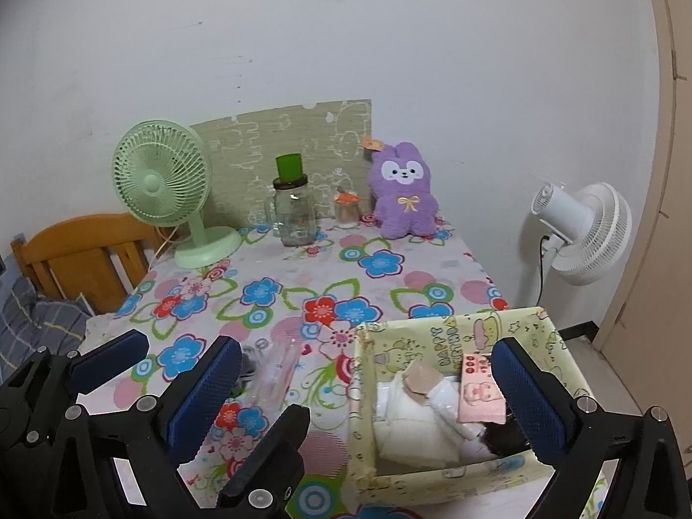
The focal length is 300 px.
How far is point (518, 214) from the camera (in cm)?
79.6
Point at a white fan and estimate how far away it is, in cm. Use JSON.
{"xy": [584, 232], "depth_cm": 60.6}
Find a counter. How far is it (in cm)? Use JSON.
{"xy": [290, 290], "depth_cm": 48.9}
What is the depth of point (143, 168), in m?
0.41
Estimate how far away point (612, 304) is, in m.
0.98
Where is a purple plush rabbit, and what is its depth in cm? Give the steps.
Position in the image: (406, 192)
Edges: (370, 191), (430, 184)
Span in the image = sqrt((430 - 370)^2 + (191 - 184)^2) = 60 px
Actual span: about 13.1 cm
Depth = focal length * actual span / span in the image = 300 * 13.1 / 60 = 65.5 cm
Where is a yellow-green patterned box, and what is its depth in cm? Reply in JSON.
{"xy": [466, 408], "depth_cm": 21.8}
